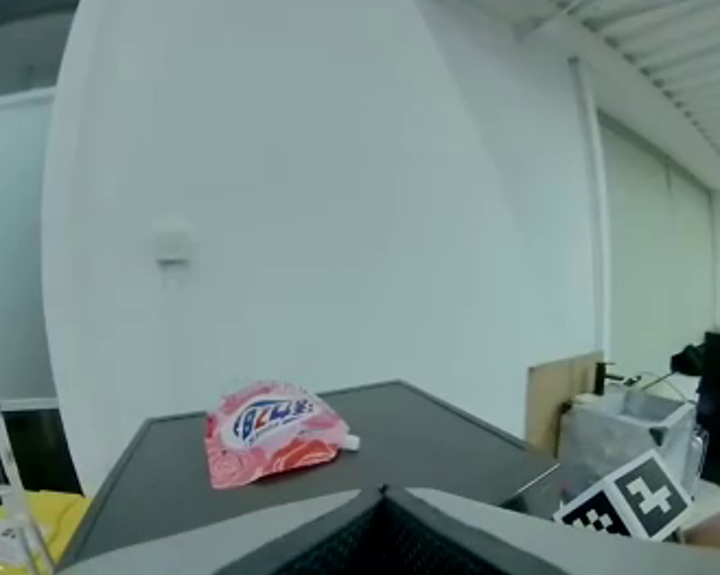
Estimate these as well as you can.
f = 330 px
Depth reading at the point at (637, 97)?
1771 millimetres
I need to know: is the point at (331, 302) nearer the camera than the point at (480, 245) is?
yep
Report the depth value at the point at (191, 221).
891 millimetres
